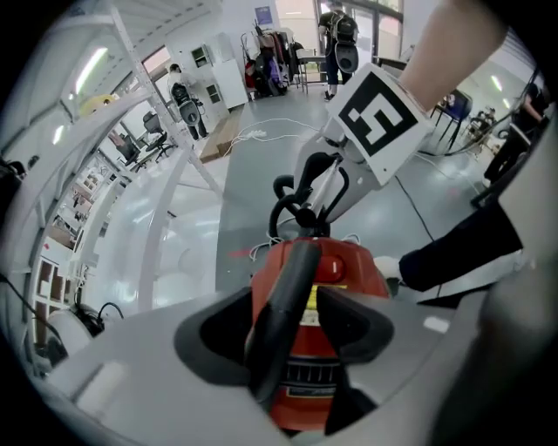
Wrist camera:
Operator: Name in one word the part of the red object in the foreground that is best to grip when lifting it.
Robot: Handle
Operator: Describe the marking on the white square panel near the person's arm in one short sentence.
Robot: It has a black square with a blocky white pattern inside it.
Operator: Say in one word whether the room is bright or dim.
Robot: Bright
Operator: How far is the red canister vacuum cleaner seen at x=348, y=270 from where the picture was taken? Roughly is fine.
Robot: About 15 cm from the camera.
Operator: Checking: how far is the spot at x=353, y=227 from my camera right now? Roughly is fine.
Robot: 62 cm from the camera.
